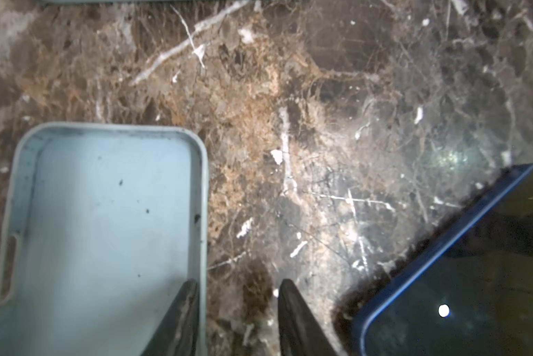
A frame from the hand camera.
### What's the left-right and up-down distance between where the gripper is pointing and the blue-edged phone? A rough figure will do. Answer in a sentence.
The end effector points straight at the blue-edged phone after shifting 4 inches right and 1 inch down.

